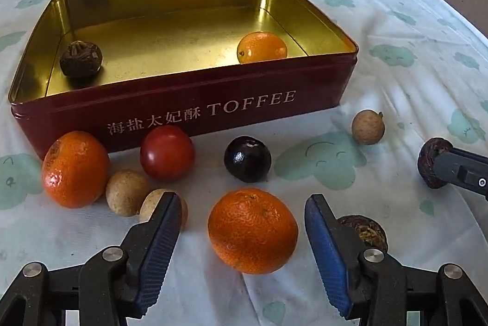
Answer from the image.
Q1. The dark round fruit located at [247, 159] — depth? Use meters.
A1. Somewhere near 0.156 meters.

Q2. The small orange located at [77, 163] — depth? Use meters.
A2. Somewhere near 0.127 meters.

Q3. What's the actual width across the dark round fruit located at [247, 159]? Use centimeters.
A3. Maybe 2.7 centimeters.

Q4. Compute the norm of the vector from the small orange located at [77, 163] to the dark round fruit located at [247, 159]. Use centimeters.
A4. Estimated: 9.1 centimeters.

